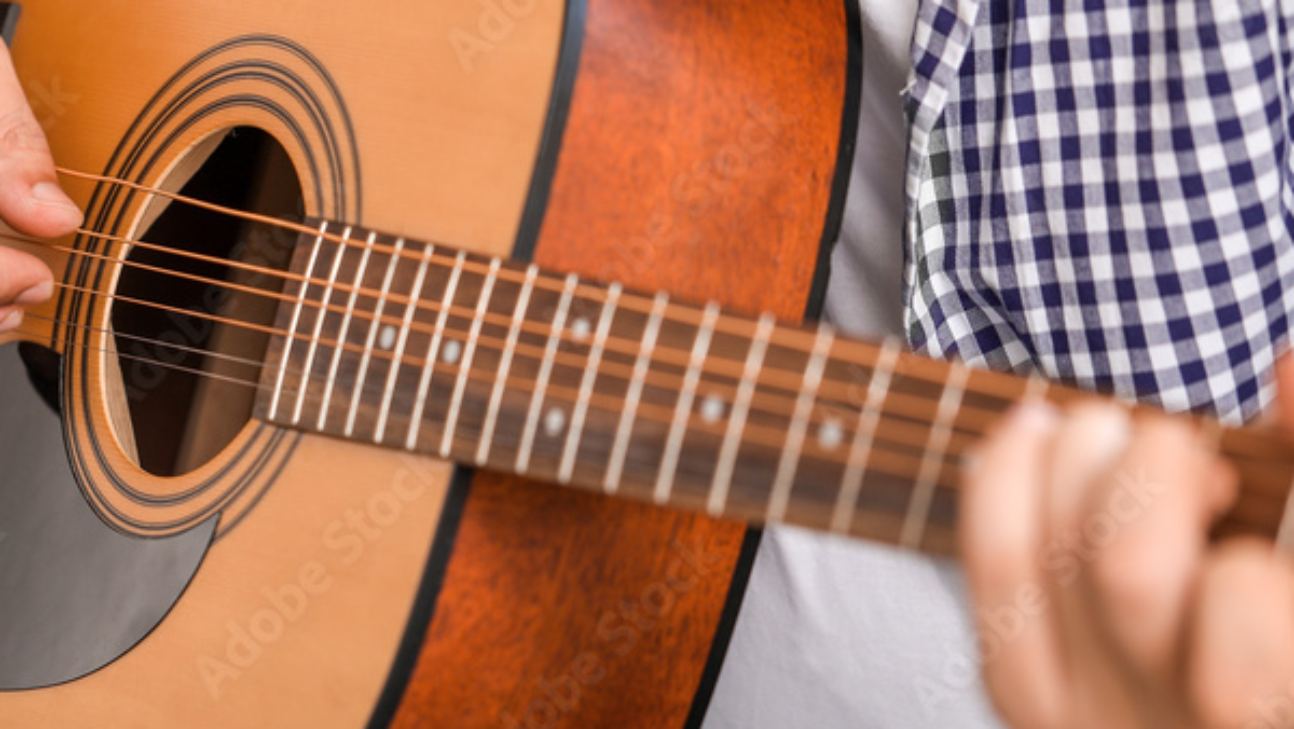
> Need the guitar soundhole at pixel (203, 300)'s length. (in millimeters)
111 mm
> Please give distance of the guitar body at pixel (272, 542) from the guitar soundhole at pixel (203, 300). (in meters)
0.107 m
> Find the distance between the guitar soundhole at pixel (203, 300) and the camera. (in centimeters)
66.5 cm
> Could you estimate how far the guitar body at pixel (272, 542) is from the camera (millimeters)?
584 mm
